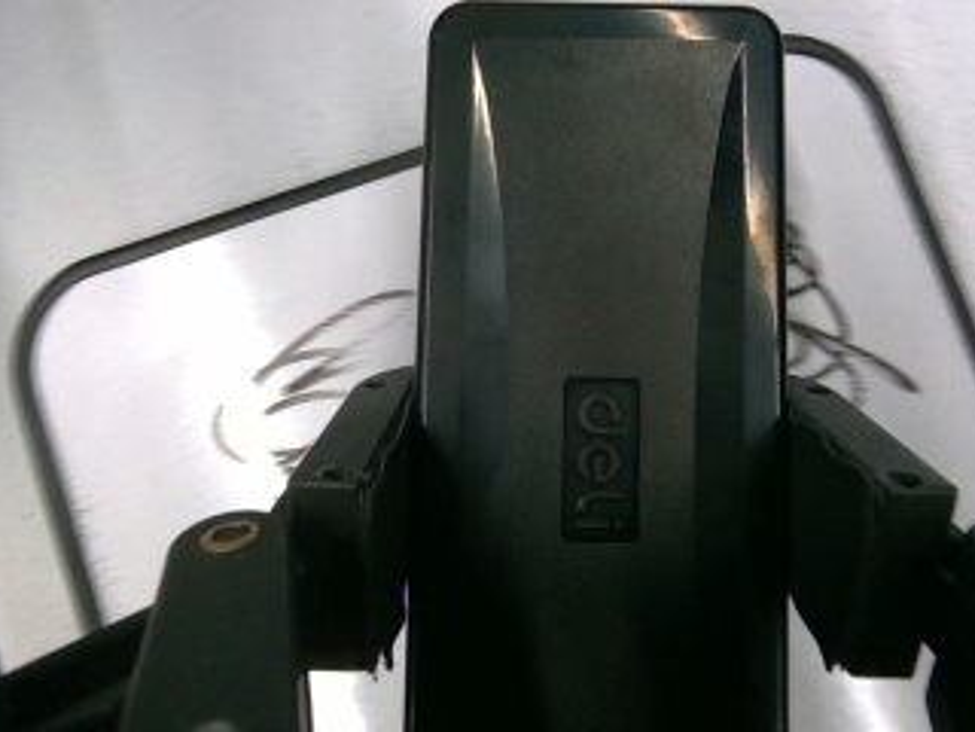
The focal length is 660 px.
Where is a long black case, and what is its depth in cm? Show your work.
Pixel: (598, 562)
Edges: (421, 369), (781, 369)
Span in pixels = 781 - 421 = 360 px
Real span: about 4.3 cm
Depth = focal length * real span / span in pixels = 660 * 4.3 / 360 = 7.9 cm
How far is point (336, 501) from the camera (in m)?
0.060
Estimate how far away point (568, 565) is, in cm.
7.6
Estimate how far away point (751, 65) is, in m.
0.079
